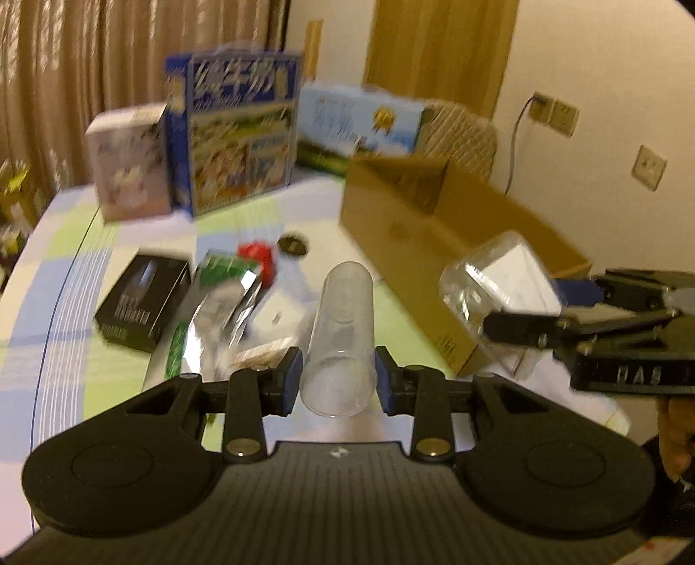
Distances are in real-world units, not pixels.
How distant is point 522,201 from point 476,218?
518 millimetres

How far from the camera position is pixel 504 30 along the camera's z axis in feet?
2.272

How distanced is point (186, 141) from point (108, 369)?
337mm

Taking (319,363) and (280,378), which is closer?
(280,378)

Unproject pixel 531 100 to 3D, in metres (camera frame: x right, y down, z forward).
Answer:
(0.568, -0.517, 0.734)

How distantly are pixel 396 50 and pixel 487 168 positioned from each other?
1.608 feet

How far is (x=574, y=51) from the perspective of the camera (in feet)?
1.817

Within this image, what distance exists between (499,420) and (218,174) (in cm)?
53.5

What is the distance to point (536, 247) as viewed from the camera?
415 millimetres

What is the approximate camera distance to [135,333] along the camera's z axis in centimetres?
27.9

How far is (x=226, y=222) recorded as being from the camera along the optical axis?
51.6cm

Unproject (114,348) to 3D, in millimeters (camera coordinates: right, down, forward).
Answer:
(-253, 82, 295)

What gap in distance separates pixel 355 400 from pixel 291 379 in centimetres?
3.7

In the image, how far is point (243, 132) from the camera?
1.594 feet

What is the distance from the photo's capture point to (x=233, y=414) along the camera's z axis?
0.240 ft

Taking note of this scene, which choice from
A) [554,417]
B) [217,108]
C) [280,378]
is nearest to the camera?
[554,417]

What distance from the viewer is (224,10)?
974mm

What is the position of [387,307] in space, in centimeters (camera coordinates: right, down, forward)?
(6.2, 4.1, 41.4)

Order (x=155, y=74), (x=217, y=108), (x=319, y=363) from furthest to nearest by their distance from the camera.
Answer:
(x=155, y=74) → (x=217, y=108) → (x=319, y=363)

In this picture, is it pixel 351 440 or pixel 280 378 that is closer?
pixel 280 378

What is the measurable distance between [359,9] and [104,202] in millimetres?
745

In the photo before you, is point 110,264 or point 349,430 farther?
point 110,264

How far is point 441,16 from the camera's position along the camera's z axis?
2.042ft
